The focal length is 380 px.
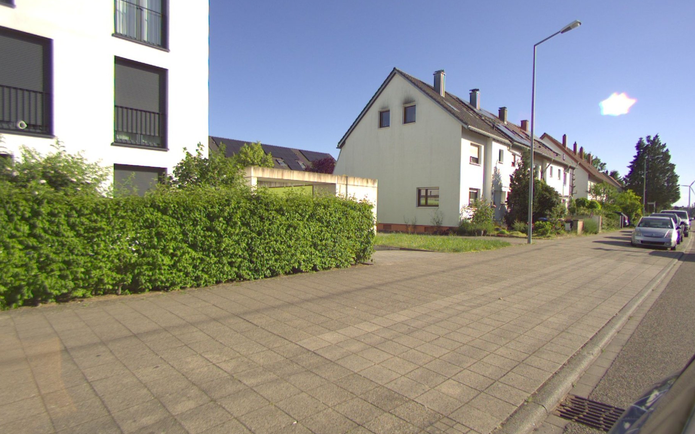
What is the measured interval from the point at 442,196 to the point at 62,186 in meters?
21.2

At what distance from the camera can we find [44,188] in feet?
18.9

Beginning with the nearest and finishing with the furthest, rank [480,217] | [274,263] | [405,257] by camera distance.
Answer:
[274,263], [405,257], [480,217]

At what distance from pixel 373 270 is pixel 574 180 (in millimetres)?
50026

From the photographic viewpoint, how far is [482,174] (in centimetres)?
2519

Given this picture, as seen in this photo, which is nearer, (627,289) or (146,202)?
(146,202)

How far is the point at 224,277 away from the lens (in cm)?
666

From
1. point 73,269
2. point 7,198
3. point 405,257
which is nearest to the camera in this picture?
point 7,198

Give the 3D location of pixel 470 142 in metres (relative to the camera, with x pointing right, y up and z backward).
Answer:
(7.61, 4.46, -23.78)

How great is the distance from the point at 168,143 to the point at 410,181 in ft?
56.6

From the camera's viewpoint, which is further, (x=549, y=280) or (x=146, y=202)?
(x=549, y=280)

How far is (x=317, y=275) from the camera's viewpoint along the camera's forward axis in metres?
7.48

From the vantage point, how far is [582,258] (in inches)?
463

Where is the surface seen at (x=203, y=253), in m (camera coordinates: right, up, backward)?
(-2.45, -0.60, -6.42)

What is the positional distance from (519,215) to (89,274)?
83.3 feet

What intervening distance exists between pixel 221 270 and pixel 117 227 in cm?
182

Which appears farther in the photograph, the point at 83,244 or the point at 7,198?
the point at 83,244

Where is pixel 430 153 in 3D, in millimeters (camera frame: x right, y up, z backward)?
(5335, 3944, -24561)

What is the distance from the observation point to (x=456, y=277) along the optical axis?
788cm

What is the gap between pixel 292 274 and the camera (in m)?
7.47

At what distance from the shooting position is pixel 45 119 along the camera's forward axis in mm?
9361

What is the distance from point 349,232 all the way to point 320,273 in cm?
158

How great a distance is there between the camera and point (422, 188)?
2621cm
